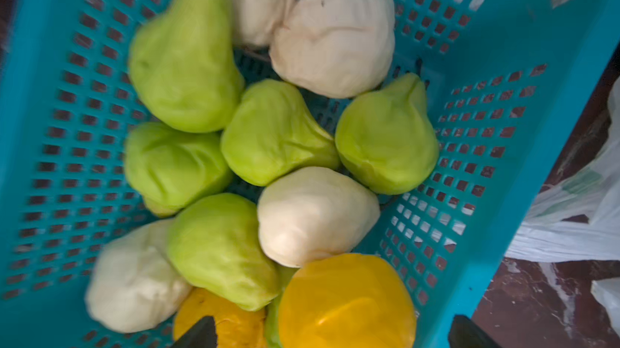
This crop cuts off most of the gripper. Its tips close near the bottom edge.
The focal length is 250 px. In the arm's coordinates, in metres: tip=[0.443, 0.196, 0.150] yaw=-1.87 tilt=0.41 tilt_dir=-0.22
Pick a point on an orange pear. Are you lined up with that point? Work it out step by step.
Orange pear: at (345, 314)
Going straight down, the gripper lands at: (334, 312)
Gap right in the image ≈ 0.005 m
Gap up in the image ≈ -0.002 m
Image right, in the arm's axes = (cos(yaw), sin(yaw)) = (cos(-1.87), sin(-1.87)) = (-0.295, -0.956)
Image up, in the arm's axes = (-sin(yaw), cos(yaw)) = (0.956, -0.295)
Move = gap right × image right + gap up × image up = 0.005 × (-0.295, -0.956) + (-0.002) × (0.956, -0.295) = (-0.003, -0.004) m
Goal = tip + move = (0.443, 0.196) + (-0.003, -0.004) = (0.440, 0.192) m
Distance to move = √((-0.003)² + (-0.004)²) = 0.005 m
Lined up (within 0.02 m)? 0.005 < 0.02, so yes
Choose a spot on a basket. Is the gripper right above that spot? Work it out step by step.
Basket: at (541, 160)
Going straight down, the gripper lands at: (334, 312)
Gap right in the image ≈ 0.091 m
Gap up in the image ≈ 0.061 m
Image right, in the arm's axes = (cos(yaw), sin(yaw)) = (cos(-1.87), sin(-1.87)) = (-0.295, -0.956)
Image up, in the arm's axes = (-sin(yaw), cos(yaw)) = (0.956, -0.295)
Move = gap right × image right + gap up × image up = 0.091 × (-0.295, -0.956) + 0.061 × (0.956, -0.295) = (0.031, -0.105) m
Goal = tip + move = (0.443, 0.196) + (0.031, -0.105) = (0.474, 0.091) m
Distance to move = √(0.031² + (-0.105)²) = 0.109 m
Lined up (within 0.02 m)? 0.109 ≥ 0.02, so no
